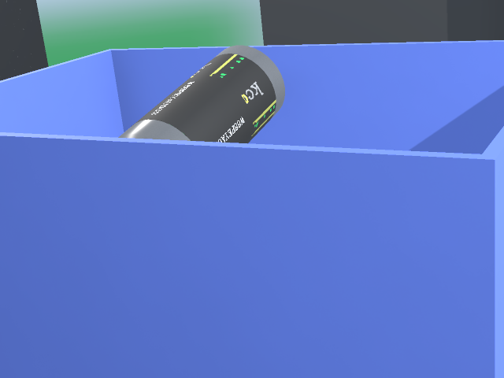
### Quick one: depth of pixel 287,305?
about 34.6 centimetres

### distance from camera to pixel 213,72?
about 51.9 centimetres

### I'd like to know the distance between pixel 287,305 and pixel 324,309.
about 1.8 centimetres

### Figure out whether pixel 209,268 or pixel 483,309 is nearer the camera.
pixel 483,309

### Where along the depth axis is pixel 324,309, counting from the camera?
about 33.8 centimetres

### Check: pixel 298,216 nearer than 50 centimetres to camera? Yes or no?
yes

### Could you tell me how far apart pixel 213,72 and pixel 209,268 really are?
about 19.6 centimetres

